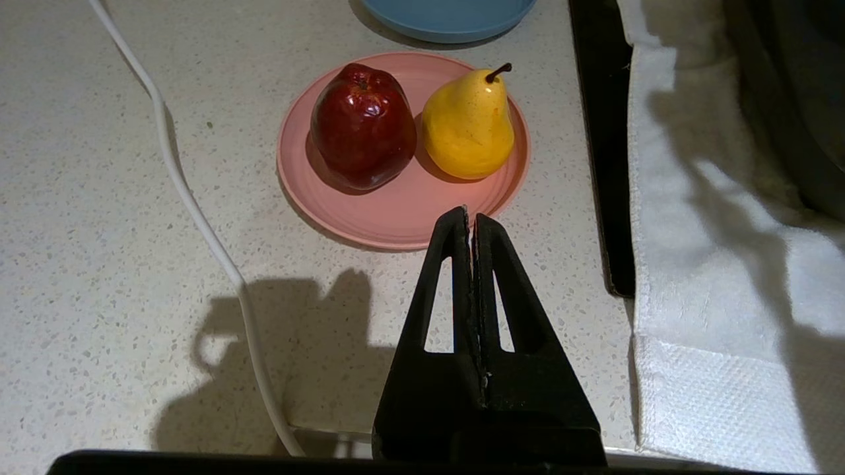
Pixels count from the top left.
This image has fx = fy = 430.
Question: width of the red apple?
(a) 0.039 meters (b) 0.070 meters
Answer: (b)

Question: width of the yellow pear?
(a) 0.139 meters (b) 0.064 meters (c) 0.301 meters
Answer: (b)

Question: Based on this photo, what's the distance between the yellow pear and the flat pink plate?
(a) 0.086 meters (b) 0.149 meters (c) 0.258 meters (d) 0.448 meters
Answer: (a)

